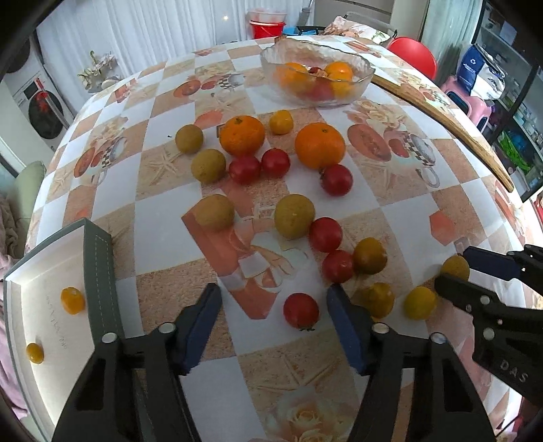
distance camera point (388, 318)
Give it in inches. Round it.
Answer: around 5 inches
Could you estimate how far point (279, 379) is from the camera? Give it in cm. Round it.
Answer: around 10 centimetres
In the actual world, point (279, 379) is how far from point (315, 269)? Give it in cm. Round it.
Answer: around 7 centimetres
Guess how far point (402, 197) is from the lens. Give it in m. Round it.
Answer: around 0.15 metres
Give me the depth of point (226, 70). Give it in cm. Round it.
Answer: around 24 centimetres
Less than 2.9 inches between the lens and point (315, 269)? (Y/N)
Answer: N
